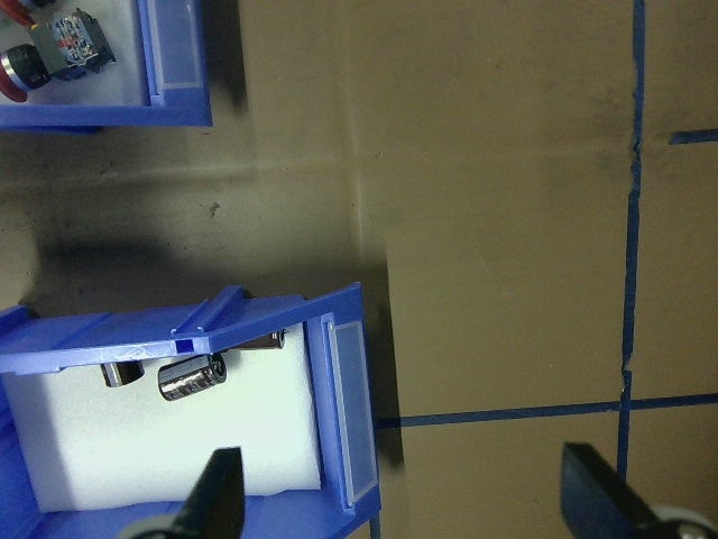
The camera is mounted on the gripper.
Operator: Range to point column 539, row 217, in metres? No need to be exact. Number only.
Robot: 0.44
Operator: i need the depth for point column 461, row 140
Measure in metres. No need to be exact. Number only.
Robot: 0.43
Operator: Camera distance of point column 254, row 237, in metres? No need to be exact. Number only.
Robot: 0.44
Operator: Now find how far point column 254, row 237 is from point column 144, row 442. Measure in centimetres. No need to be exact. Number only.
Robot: 20
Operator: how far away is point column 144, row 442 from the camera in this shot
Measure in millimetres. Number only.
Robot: 447
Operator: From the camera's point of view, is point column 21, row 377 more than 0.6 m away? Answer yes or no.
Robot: no
